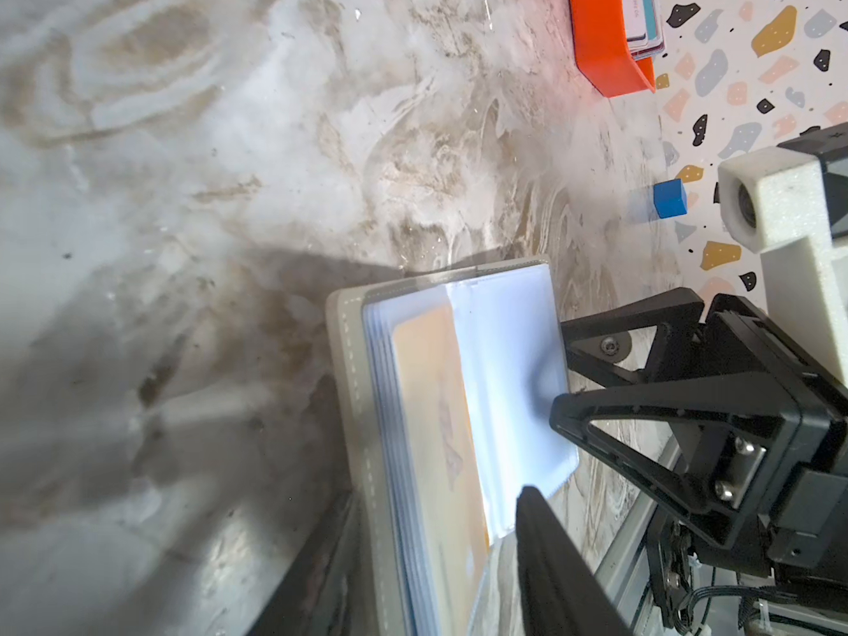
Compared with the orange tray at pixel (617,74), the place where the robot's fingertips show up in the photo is lower.
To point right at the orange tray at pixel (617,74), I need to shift 15.3 cm right and 6.6 cm up.
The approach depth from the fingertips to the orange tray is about 32.1 cm.
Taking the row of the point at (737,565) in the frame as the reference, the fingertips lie above it.
